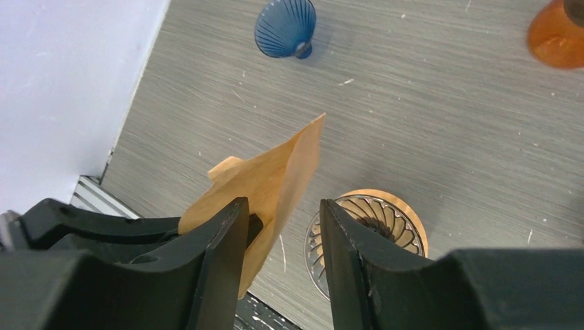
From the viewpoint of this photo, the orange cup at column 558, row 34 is 0.322 m away.
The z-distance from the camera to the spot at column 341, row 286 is 0.082 m.
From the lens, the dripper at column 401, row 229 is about 0.297 m away.
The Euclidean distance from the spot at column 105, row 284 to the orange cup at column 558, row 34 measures 0.456 m.
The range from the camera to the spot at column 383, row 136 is 0.431 m.
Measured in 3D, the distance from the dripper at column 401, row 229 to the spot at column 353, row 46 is 0.298 m.
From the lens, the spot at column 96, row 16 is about 0.567 m away.
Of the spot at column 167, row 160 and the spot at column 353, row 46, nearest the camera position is the spot at column 353, row 46.
